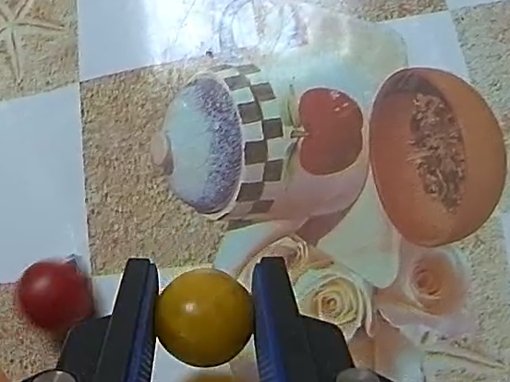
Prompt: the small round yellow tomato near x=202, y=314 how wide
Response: 0.020 m

